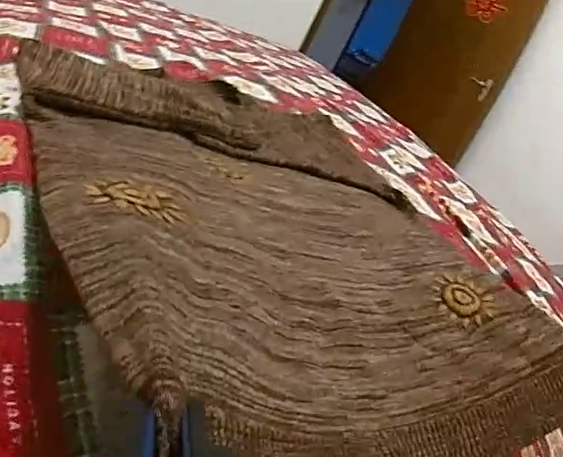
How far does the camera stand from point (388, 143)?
89.1 cm

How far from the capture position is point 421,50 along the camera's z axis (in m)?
2.958

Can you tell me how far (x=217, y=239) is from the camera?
0.280 meters

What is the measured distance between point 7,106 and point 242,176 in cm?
20.5

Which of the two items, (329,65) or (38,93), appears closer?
(38,93)

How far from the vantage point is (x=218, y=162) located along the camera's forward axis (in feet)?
1.296

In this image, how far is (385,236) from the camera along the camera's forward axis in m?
0.432

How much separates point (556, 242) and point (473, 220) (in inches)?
72.09

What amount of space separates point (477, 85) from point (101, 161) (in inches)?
107.60

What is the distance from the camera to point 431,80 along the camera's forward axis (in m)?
2.861

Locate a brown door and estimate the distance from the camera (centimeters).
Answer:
(468, 33), 258.1 centimeters

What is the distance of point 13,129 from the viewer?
0.937ft

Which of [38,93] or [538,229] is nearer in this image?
[38,93]

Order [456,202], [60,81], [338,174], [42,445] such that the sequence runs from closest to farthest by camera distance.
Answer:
[42,445] → [60,81] → [338,174] → [456,202]

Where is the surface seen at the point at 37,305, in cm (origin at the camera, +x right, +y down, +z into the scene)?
(-10.7, 3.3, 18.0)

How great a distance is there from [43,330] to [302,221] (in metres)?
0.241

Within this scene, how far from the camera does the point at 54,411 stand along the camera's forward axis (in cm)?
15.2

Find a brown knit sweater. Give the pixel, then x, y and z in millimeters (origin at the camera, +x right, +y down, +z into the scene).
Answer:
[279,297], at (-1, 40, 268)

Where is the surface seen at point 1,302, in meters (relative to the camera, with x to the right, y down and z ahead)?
(-0.120, 0.030, 0.170)
